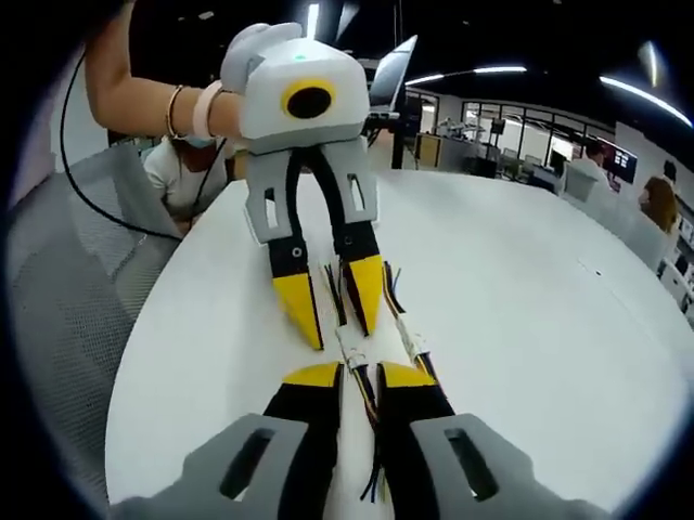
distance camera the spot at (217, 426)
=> Close to 0.084 metres.
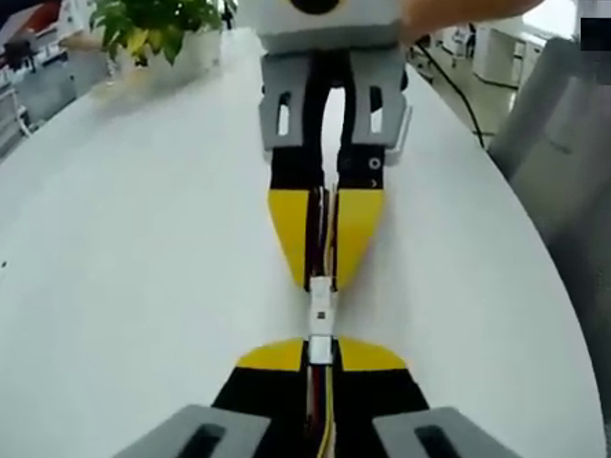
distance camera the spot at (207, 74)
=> Close to 0.622 metres.
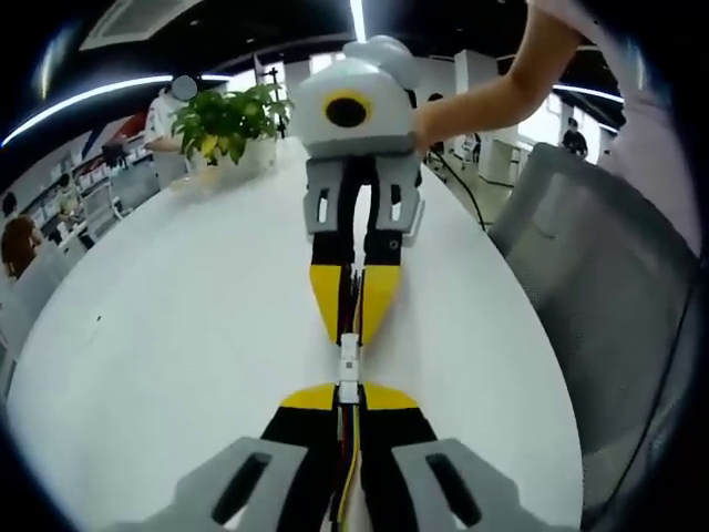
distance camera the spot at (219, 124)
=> Close to 0.458 metres.
